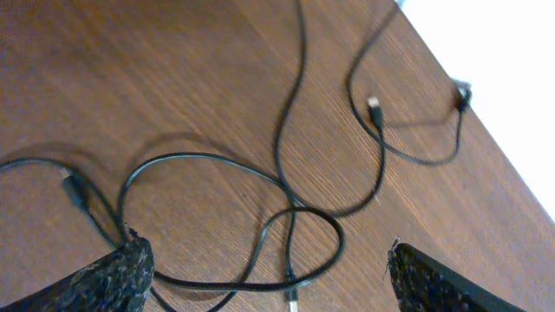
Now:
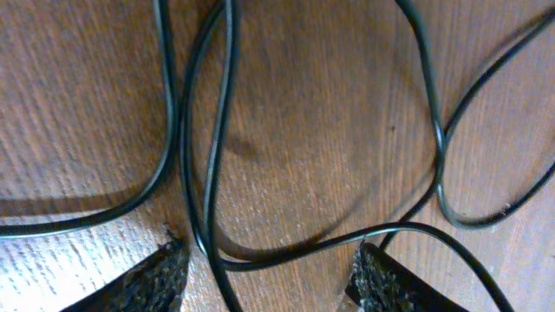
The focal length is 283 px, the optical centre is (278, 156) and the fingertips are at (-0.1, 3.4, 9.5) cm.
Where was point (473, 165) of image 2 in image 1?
[320, 179]
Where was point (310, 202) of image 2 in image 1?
[222, 258]
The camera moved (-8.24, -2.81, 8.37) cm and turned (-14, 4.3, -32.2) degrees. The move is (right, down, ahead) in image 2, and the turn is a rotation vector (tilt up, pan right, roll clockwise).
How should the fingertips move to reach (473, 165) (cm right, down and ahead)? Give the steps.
In image 1: (320, 179)
Lens distortion: small
Without the rotation = (320, 179) rotated by (14, -4.3, 32.2) degrees = (300, 126)
Shift in x = 300 - 473 = -173 px
Pixels from centre = 300 - 278 = 22 px
Depth = (focal length · move right - pixels from centre · move ahead) / shift = (283 · (-8.24) - 22 · 8.37) / (-173) = (-2331.92 - 184.14) / (-173) = -2516.06 / (-173) = 14.5 cm
Right of the camera = (x - centre x) · depth / focal length = (473 - 278) · 14.5 / 283 = 10.0 cm
Down from the camera = (y - centre y) · depth / focal length = (165 - 156) · 14.5 / 283 = 0.5 cm
From the fingertips = (right, down, depth) - fingertips = (10.0, 0.5, 14.5) - (-0.1, 3.4, 9.5) = (10.1, -2.9, 5.0) cm
Would closing now pinch that exact spot? no
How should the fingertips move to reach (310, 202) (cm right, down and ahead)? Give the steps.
In image 1: (222, 258)
Lens distortion: small
Without the rotation = (222, 258) rotated by (14, -4.3, 32.2) degrees = (177, 140)
Shift in x = 177 - 310 = -133 px
Pixels from centre = 177 - 278 = -101 px
Depth = (focal length · move right - pixels from centre · move ahead) / shift = (283 · (-8.24) - (-101) · 8.37) / (-133) = (-2331.92 - (-845.37)) / (-133) = -1486.55 / (-133) = 11.2 cm
Right of the camera = (x - centre x) · depth / focal length = (310 - 278) · 11.2 / 283 = 1.3 cm
Down from the camera = (y - centre y) · depth / focal length = (202 - 156) · 11.2 / 283 = 1.8 cm
From the fingertips = (right, down, depth) - fingertips = (1.3, 1.8, 11.2) - (-0.1, 3.4, 9.5) = (1.4, -1.6, 1.7) cm
Would closing now pinch that exact spot? no
